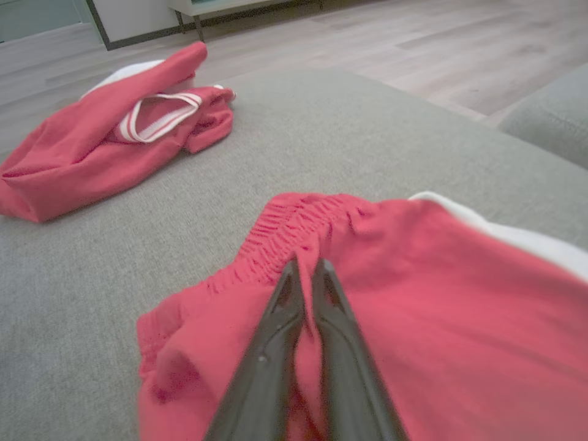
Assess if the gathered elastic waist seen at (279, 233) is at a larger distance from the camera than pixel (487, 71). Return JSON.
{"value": false}

